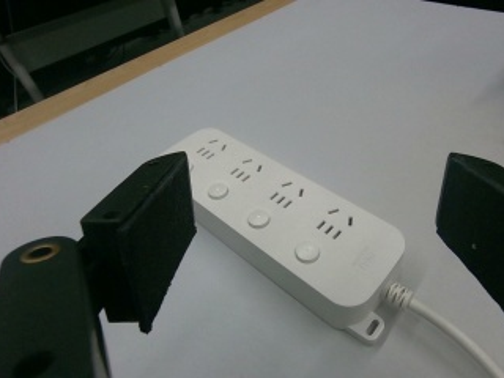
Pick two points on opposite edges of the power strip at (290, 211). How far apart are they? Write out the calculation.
Physical size ≈ 7.5 cm
Edge pixels: (258, 270), (309, 179)
Size in the image = √((309 - 258)² + (270 - 179)²) = 104 px
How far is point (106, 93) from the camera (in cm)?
43.2
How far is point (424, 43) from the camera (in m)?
0.476
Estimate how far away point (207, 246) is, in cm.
25.8
